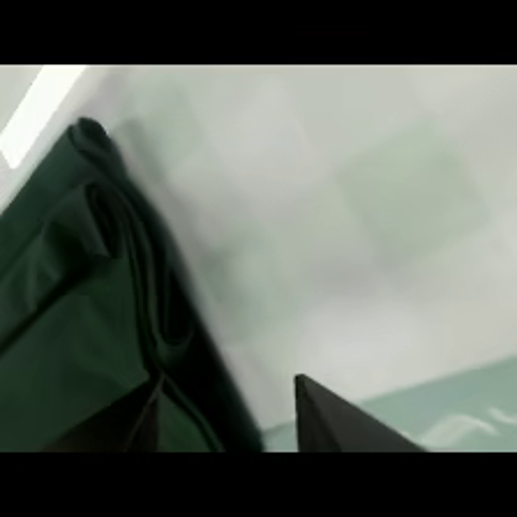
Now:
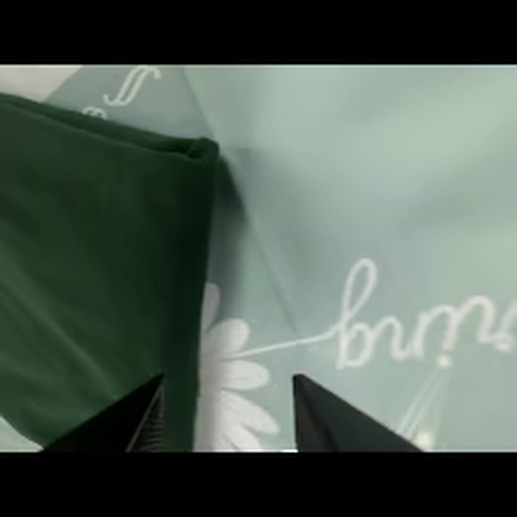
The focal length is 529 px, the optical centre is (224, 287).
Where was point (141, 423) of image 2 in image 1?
on the gripper
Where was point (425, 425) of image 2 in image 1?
out of view
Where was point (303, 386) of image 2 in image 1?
on the gripper
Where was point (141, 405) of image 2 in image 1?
on the gripper
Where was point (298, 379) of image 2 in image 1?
on the gripper
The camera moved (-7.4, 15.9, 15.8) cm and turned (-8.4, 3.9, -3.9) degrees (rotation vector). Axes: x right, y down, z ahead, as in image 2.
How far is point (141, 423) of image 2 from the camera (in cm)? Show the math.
Match in image 1: it moves with the camera, so can't triangulate
Depth ≈ 15.7 cm
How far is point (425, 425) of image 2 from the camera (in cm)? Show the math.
Match in image 1: out of view, so can't triangulate
Depth ≈ 19.6 cm
